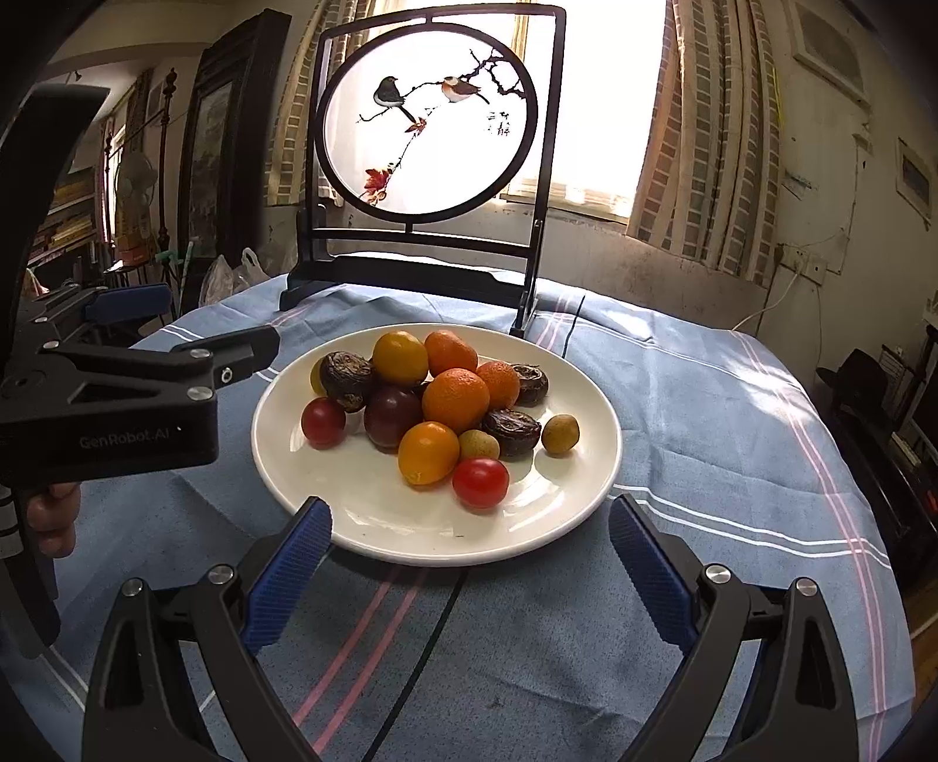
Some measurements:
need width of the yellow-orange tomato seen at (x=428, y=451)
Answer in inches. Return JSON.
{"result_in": 1.4}

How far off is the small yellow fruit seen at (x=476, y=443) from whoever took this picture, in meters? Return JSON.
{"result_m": 0.216}

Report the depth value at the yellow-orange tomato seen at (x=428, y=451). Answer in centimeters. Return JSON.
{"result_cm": 20.5}

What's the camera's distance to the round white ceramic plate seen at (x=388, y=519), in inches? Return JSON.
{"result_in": 7.5}

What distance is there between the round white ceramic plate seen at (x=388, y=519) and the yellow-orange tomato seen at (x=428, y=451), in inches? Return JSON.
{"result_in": 1.8}

